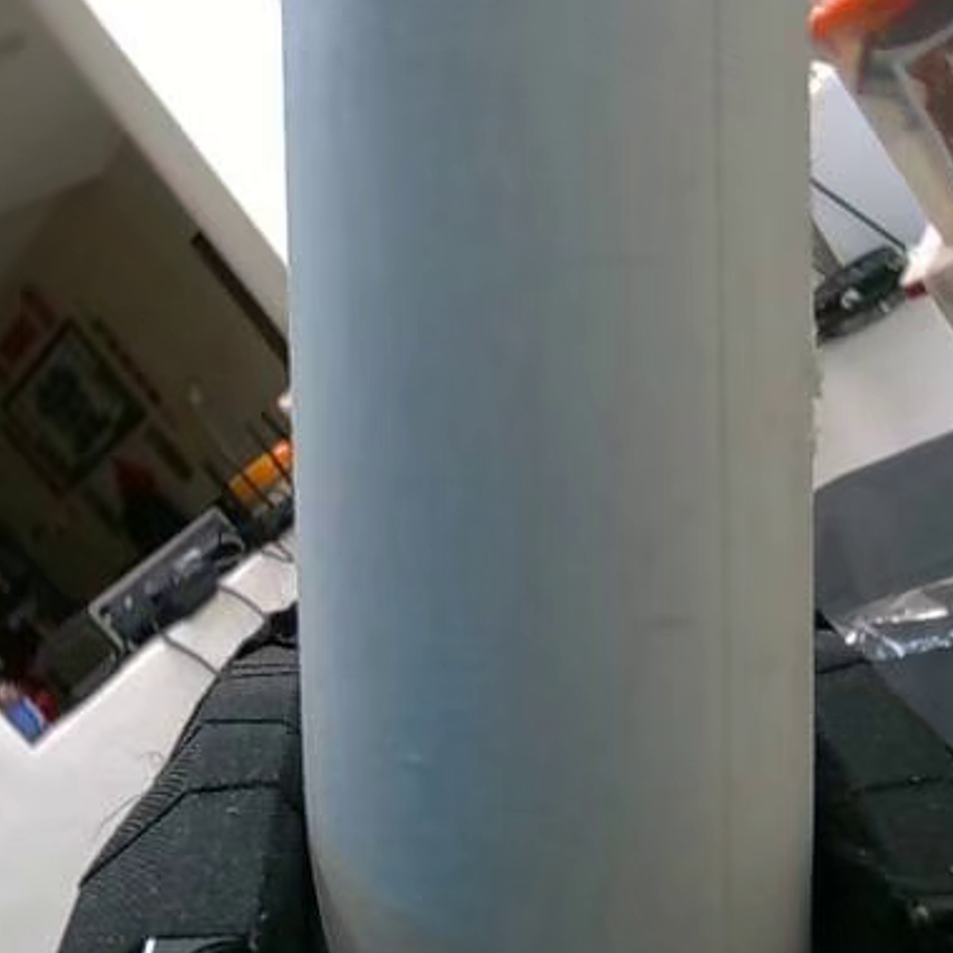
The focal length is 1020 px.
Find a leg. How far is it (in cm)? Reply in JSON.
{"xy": [549, 599], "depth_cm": 5.7}
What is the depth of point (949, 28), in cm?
95.8
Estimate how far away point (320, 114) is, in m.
0.061
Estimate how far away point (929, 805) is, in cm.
6.5
